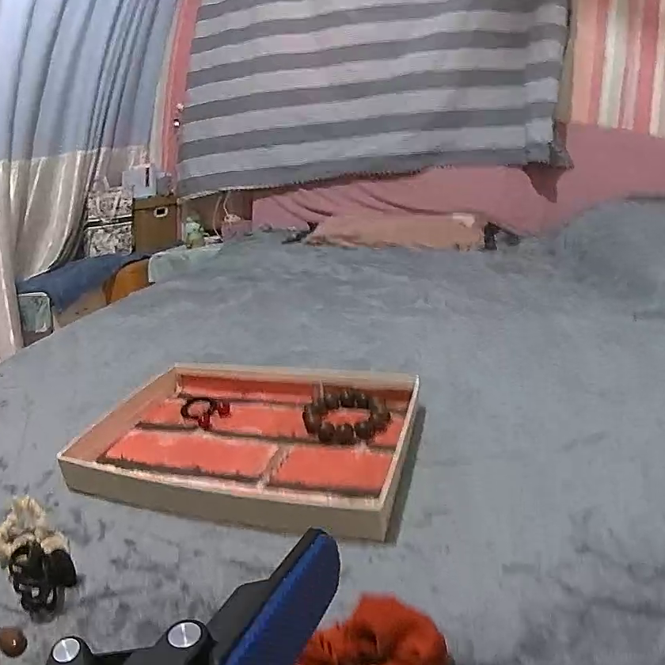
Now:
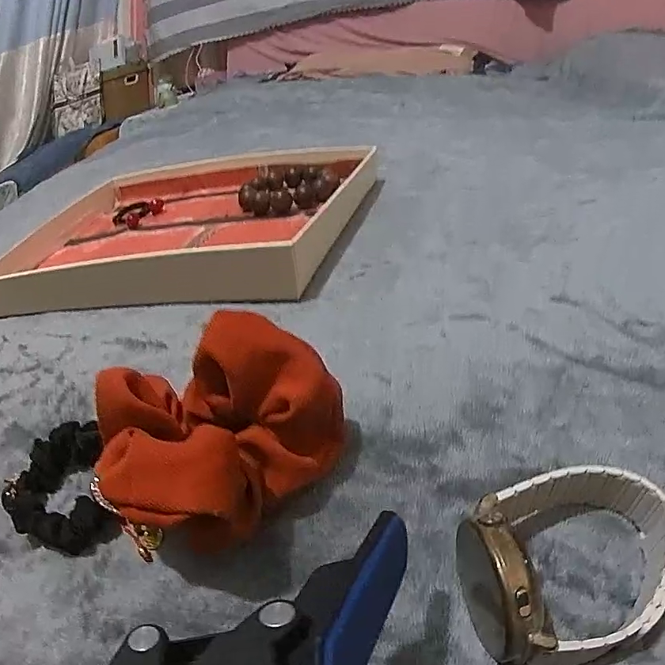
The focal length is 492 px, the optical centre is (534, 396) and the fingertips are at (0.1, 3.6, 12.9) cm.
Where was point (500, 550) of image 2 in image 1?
out of view
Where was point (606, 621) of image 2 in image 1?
out of view
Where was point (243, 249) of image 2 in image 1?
[337, 506]
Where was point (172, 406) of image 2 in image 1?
[325, 645]
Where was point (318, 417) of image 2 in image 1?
[434, 658]
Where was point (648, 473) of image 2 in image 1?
out of view
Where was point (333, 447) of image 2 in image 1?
out of view
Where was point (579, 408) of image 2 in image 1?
[597, 638]
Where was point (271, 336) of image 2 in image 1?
[404, 612]
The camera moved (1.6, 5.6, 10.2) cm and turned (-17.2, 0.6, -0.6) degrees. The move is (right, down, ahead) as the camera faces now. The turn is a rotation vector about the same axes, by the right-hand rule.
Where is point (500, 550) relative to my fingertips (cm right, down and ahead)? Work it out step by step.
Match in image 1: out of view, so can't triangulate
Estimated depth ≈ 12.1 cm
Right of the camera = (x - centre x) · depth / focal length = (500 - 534) · 12.1 / 492 = -0.8 cm
Down from the camera = (y - centre y) · depth / focal length = (550 - 396) · 12.1 / 492 = 3.8 cm
From the fingertips = (right, down, depth) - fingertips = (-0.8, 3.8, 12.1) - (0.1, 3.6, 12.9) = (-0.9, 0.2, -0.8) cm
If I closed now, would that point be between the fingertips? yes
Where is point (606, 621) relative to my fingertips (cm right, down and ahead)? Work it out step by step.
Match in image 1: out of view, so can't triangulate
Estimated depth ≈ 14.0 cm
Right of the camera ≈ 2.2 cm
Down from the camera ≈ 7.0 cm
From the fingertips = (right, down, depth) - fingertips = (2.2, 7.0, 14.0) - (0.1, 3.6, 12.9) = (2.1, 3.4, 1.1) cm
If I closed now, would that point be between the fingertips? no
